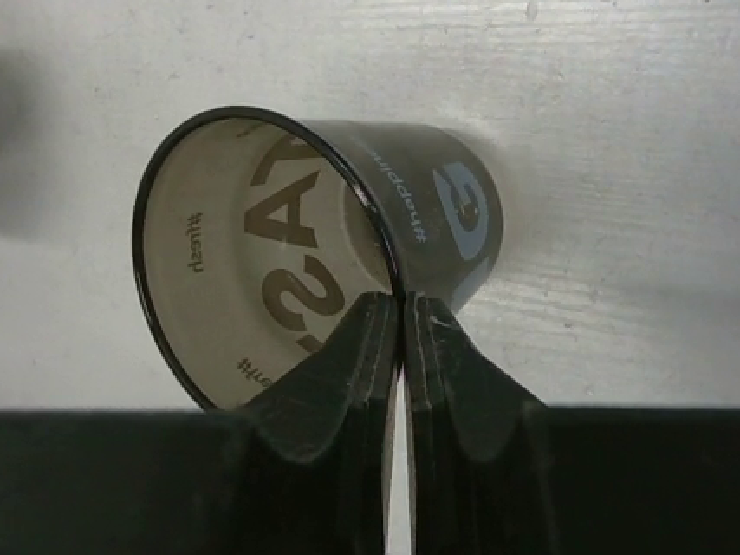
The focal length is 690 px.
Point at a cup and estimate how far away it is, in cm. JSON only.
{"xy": [272, 217], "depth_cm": 21.6}
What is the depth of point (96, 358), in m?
0.33
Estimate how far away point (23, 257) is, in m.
0.34
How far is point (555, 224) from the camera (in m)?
0.23
